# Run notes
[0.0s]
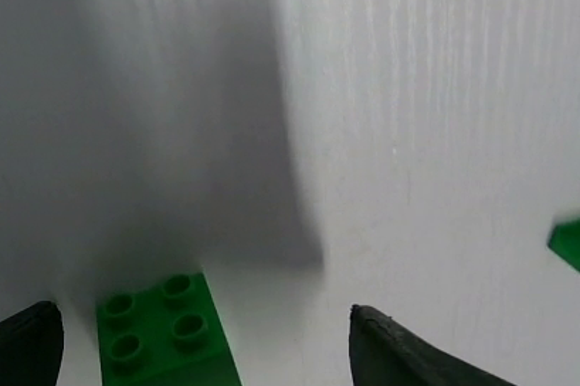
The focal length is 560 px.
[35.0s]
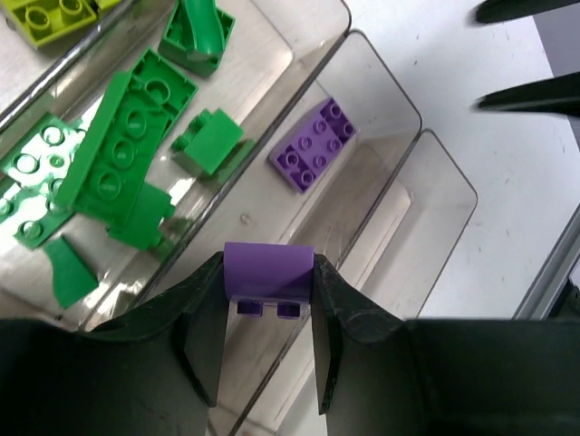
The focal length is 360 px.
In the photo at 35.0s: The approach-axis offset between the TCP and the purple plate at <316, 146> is 10.8 cm.
